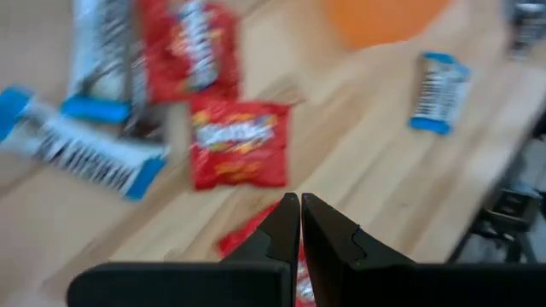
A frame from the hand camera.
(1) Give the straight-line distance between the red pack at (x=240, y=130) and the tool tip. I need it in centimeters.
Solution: Approximately 11.9 centimetres
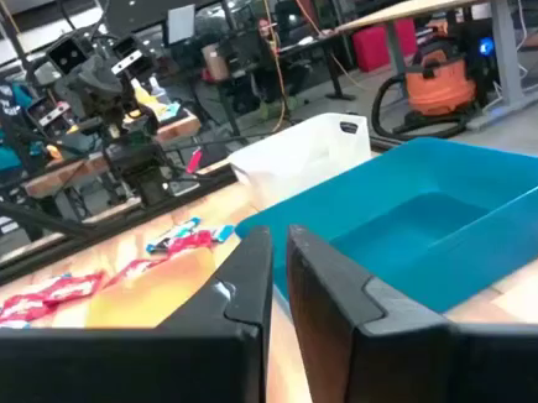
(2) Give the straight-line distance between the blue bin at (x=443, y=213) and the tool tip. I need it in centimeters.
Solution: Approximately 36.5 centimetres
